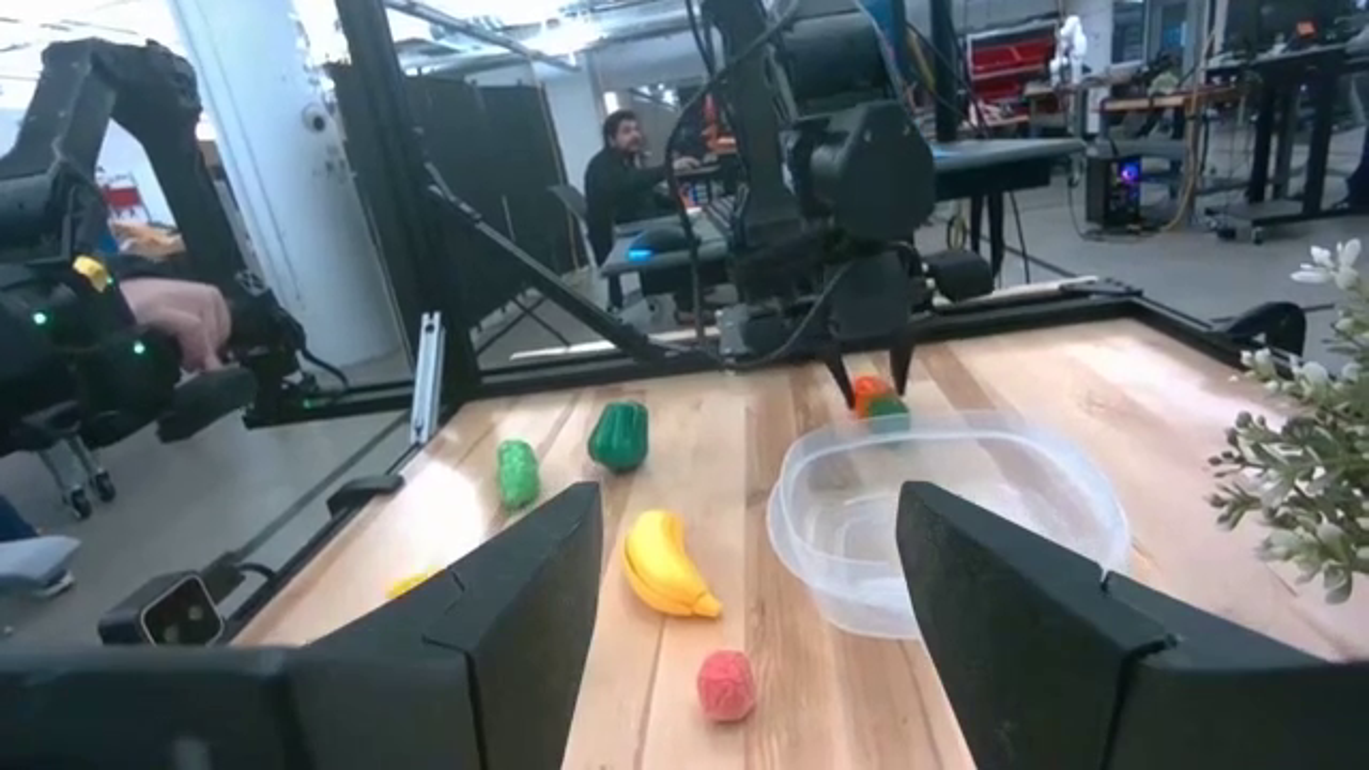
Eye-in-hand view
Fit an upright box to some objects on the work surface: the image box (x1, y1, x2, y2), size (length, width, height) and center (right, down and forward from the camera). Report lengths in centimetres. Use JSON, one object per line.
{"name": "red ball", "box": [697, 650, 755, 723], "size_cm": [2.4, 2.0, 2.7], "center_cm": [1.9, 13.9, 30.8]}

